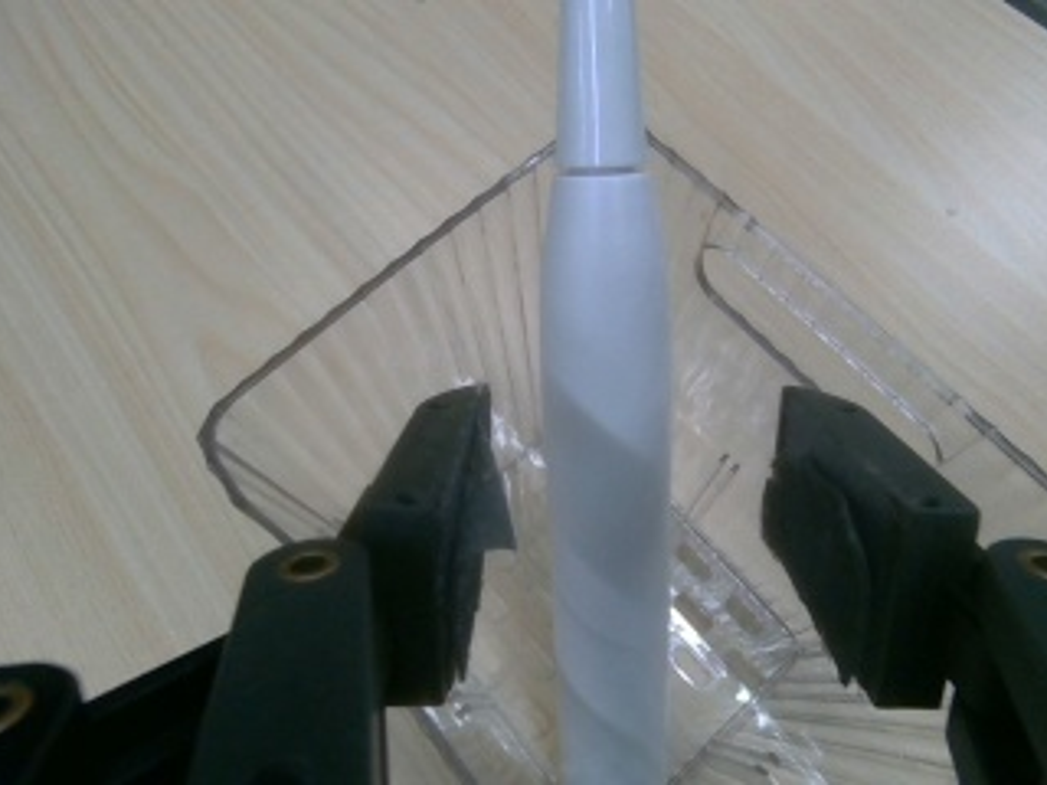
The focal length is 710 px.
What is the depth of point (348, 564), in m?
0.066
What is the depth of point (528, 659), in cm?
19.7
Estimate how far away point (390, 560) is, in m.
0.070
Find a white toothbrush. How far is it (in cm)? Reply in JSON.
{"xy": [606, 475], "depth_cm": 12.0}
